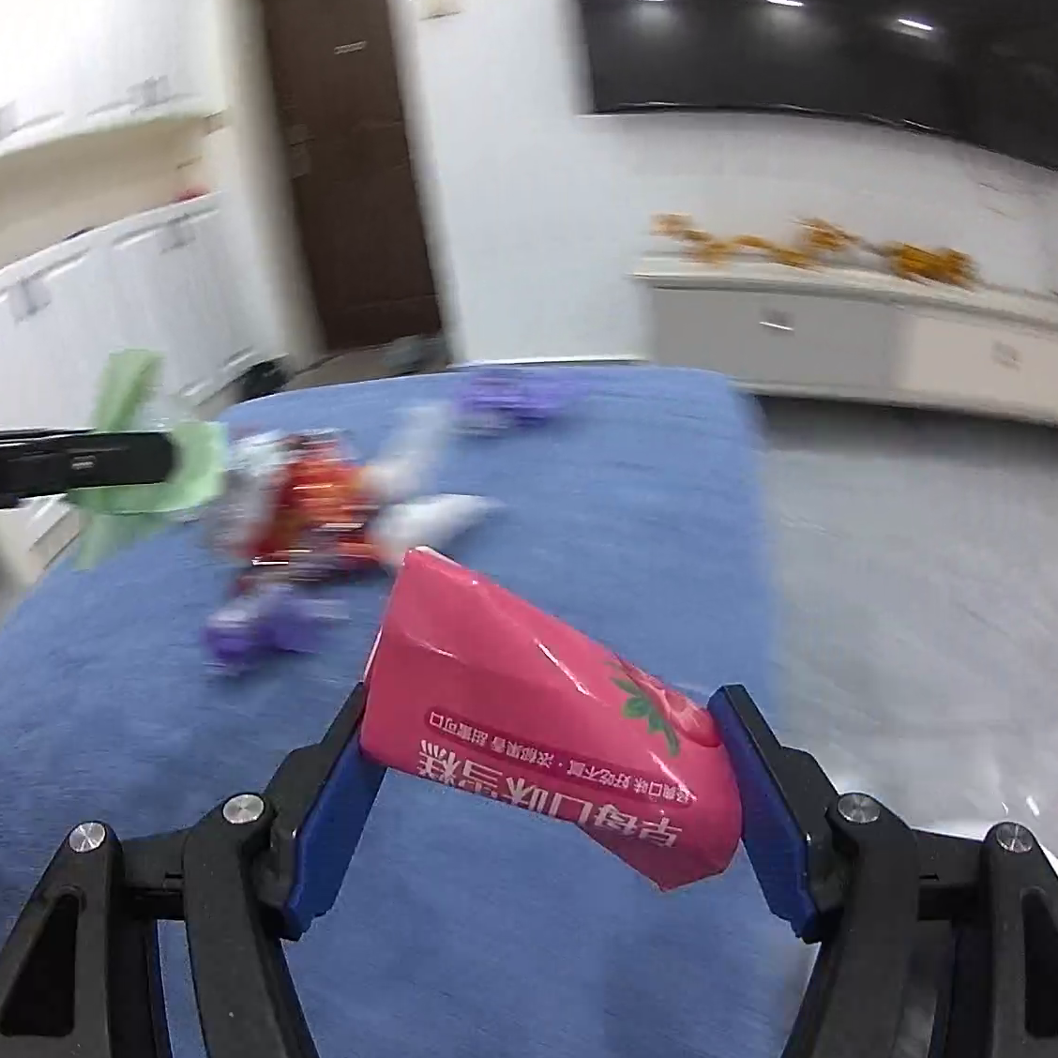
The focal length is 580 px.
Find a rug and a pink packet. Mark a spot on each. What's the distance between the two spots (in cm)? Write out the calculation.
Rug: at (635, 495), depth ≈ 33.4 cm
Pink packet: at (541, 730), depth ≈ 8.6 cm
Gap in the image plane ≈ 7.8 cm
Depth gap = 33.4 - 8.6 = 24.8 cm
Distance = √(gap in the image plane² + depth gap²) = √(7.8² + 24.8²) = 26.0 cm
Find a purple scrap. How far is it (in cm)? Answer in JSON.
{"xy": [260, 636], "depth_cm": 25.3}
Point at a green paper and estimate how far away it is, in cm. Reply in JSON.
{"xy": [197, 473], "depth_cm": 15.9}
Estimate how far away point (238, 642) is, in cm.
24.8
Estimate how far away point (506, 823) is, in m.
0.182
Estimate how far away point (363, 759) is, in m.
0.089
